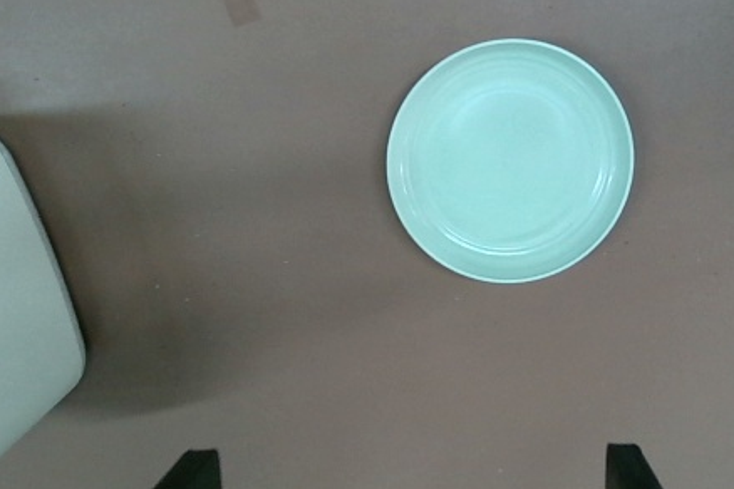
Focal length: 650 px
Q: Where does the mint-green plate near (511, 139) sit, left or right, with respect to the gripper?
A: right
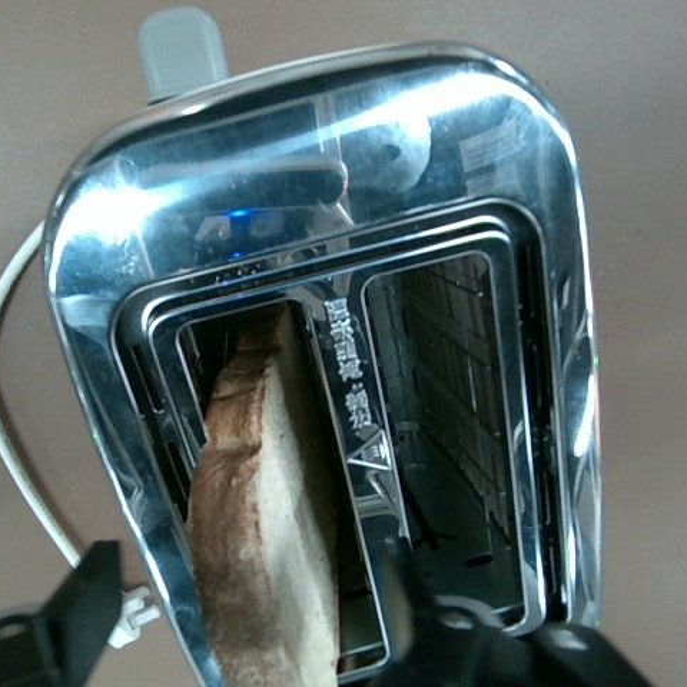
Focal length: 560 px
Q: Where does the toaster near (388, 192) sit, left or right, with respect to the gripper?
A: right
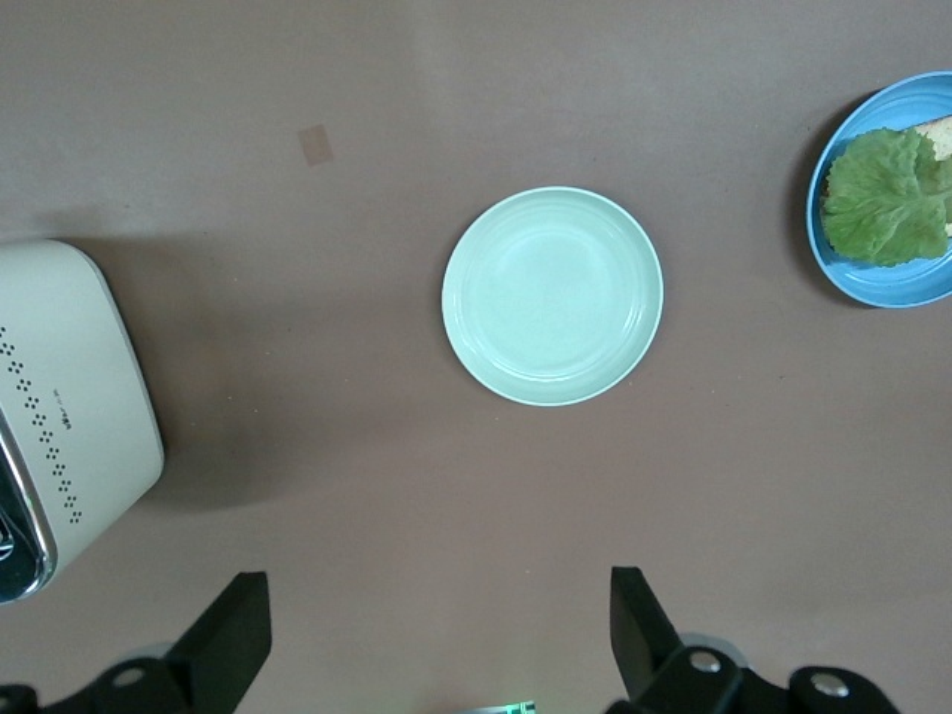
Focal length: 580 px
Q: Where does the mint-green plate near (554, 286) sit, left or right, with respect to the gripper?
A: right
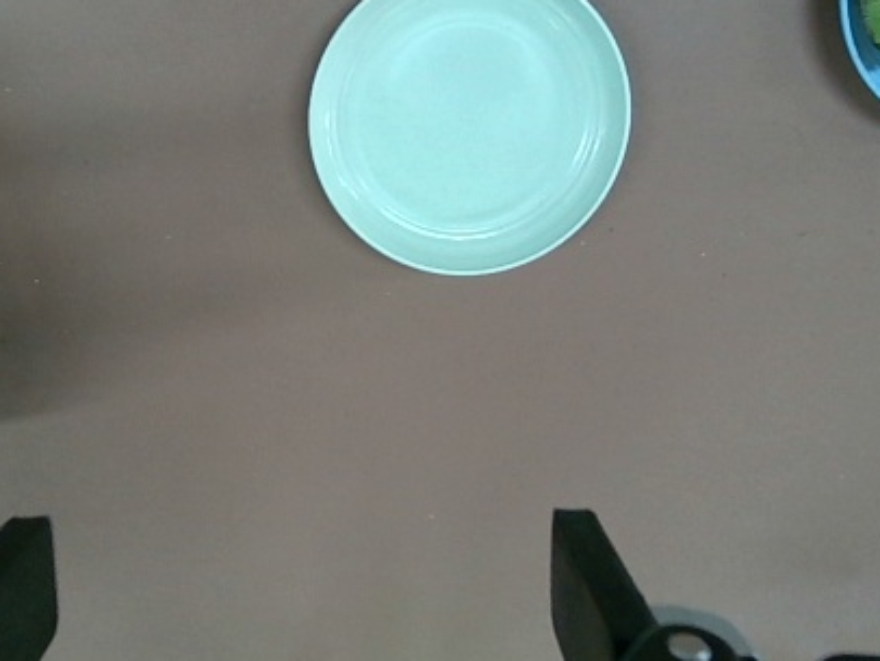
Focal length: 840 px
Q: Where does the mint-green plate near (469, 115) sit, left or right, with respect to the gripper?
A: right
